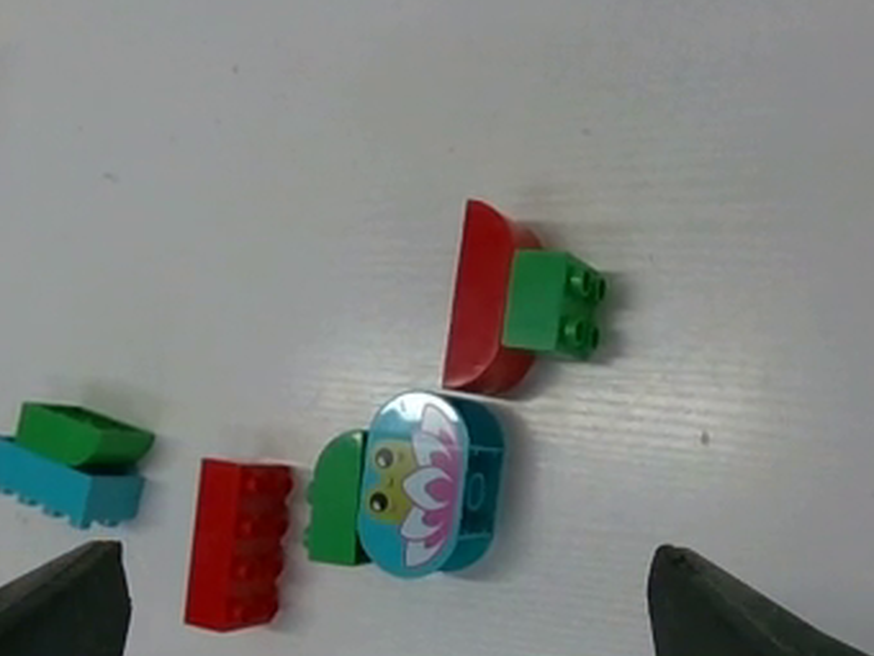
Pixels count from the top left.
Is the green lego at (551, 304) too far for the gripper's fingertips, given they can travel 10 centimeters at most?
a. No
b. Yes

b. Yes

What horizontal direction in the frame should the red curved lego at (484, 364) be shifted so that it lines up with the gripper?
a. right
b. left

b. left

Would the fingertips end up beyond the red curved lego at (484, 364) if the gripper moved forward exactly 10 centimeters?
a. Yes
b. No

b. No

